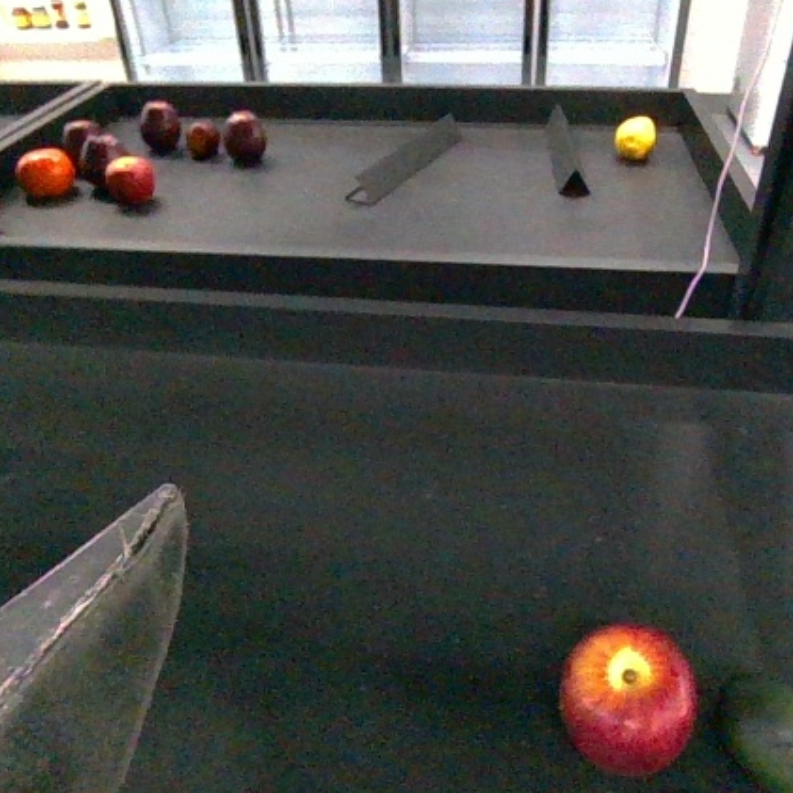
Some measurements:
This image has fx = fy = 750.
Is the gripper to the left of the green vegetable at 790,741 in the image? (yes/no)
yes
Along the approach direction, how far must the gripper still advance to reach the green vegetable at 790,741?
About 18 cm along the axis.
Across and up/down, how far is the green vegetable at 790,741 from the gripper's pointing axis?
Go 20 cm right and 34 cm down.
